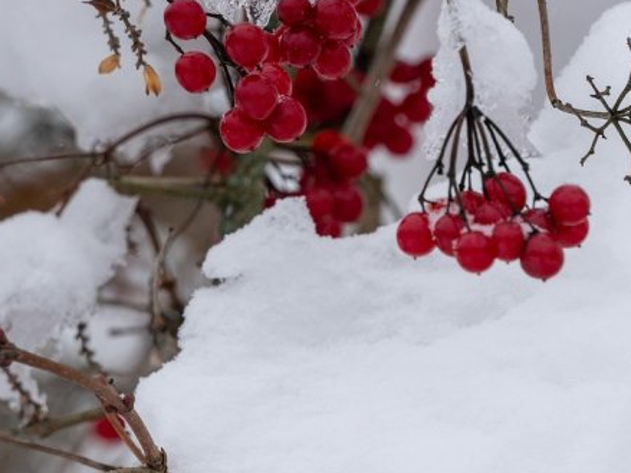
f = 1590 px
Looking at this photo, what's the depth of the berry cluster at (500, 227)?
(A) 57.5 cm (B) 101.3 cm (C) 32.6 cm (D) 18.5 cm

C

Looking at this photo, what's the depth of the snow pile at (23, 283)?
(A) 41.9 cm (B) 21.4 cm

A

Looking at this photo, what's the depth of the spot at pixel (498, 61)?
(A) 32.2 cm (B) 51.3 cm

A

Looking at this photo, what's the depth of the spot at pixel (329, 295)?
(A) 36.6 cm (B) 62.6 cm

A

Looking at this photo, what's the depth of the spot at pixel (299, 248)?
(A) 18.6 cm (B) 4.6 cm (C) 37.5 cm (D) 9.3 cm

C

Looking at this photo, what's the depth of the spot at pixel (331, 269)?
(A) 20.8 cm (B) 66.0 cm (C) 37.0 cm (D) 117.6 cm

C

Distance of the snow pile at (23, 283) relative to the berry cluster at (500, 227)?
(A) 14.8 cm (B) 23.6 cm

A

